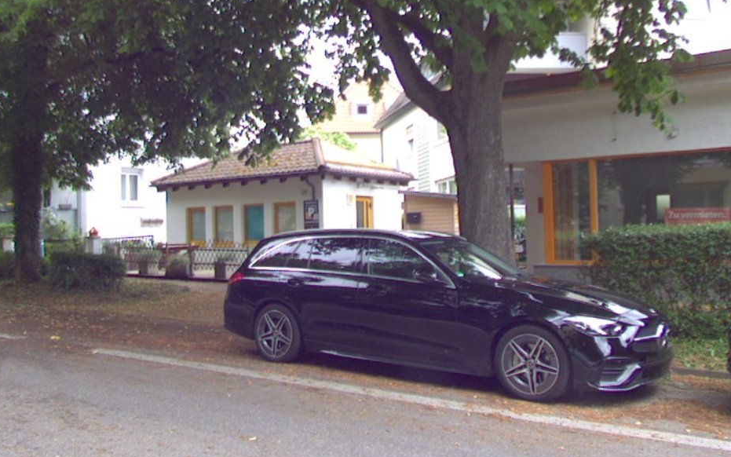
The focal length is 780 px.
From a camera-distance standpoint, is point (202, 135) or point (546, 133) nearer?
point (546, 133)

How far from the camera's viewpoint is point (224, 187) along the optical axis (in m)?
22.6

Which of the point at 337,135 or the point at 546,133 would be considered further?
the point at 337,135

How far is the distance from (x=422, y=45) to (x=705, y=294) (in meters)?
5.58

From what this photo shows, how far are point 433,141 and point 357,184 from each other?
10380 mm

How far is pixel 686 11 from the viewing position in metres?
9.43

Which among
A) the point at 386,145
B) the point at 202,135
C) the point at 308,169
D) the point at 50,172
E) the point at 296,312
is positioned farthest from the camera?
the point at 386,145

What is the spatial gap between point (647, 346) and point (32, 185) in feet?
43.8

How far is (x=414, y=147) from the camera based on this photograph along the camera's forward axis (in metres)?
34.8

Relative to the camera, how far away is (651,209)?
762 inches

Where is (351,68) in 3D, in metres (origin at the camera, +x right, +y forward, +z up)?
(-0.31, 15.52, 3.09)

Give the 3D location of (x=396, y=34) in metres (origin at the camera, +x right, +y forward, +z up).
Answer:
(0.42, 10.97, 2.63)

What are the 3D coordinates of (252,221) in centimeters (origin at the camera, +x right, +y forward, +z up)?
(-332, 2263, 22)

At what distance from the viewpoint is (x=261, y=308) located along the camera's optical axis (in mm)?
8514

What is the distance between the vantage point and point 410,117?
35.5 m

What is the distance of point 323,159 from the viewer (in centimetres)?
2135

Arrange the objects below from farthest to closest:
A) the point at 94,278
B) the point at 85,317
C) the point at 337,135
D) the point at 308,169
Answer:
the point at 337,135, the point at 308,169, the point at 94,278, the point at 85,317

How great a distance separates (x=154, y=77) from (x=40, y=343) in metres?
8.06

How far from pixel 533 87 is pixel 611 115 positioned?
4.74 ft

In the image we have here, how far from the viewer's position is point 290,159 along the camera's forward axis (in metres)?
22.3

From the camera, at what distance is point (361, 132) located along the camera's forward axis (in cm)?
4911

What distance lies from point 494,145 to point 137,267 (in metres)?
13.4
